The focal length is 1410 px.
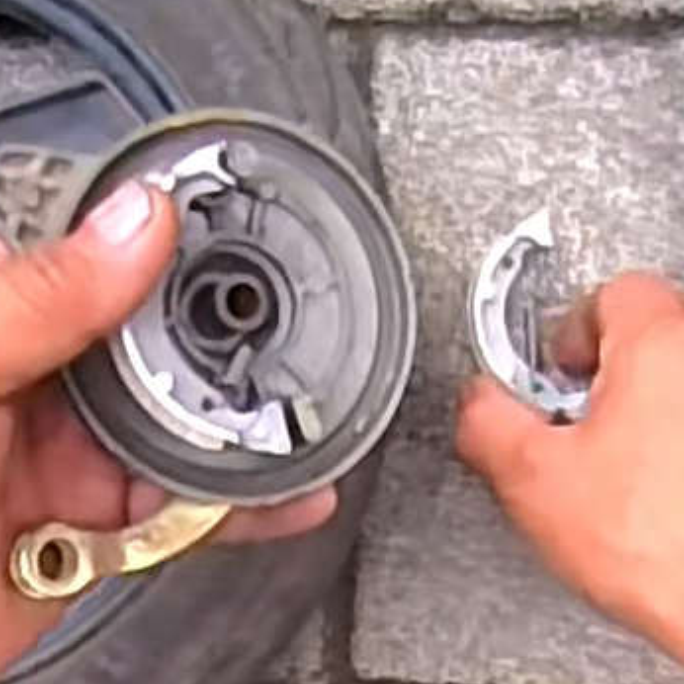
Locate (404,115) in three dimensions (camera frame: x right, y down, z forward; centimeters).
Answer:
(2.3, -8.4, 52.3)

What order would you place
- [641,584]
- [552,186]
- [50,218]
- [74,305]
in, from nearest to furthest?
[74,305], [50,218], [641,584], [552,186]

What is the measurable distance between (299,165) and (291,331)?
0.146 feet

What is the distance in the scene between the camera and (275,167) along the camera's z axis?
0.373 meters

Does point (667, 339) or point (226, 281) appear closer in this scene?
point (226, 281)

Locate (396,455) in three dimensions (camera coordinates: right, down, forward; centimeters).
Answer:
(2.0, 4.1, 52.3)

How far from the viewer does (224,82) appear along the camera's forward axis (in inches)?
17.95

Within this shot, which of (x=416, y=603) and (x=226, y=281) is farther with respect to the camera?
(x=416, y=603)

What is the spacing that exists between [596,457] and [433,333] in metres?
0.117

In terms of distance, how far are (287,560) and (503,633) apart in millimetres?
105

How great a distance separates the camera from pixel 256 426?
0.336 metres

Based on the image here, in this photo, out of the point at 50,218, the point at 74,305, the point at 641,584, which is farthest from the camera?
the point at 641,584

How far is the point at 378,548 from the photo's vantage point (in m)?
0.523

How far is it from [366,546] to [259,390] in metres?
0.171

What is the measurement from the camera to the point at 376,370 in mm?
383

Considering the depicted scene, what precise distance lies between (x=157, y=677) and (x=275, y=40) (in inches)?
8.22

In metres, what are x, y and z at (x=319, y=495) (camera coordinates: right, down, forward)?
(-0.006, 0.040, 0.371)

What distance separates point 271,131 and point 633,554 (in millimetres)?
152

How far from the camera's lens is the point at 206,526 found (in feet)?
1.205

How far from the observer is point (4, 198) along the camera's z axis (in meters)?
0.333

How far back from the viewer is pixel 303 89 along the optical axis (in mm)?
453

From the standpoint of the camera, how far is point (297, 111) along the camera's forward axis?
0.452 meters

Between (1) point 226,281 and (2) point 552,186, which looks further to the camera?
(2) point 552,186
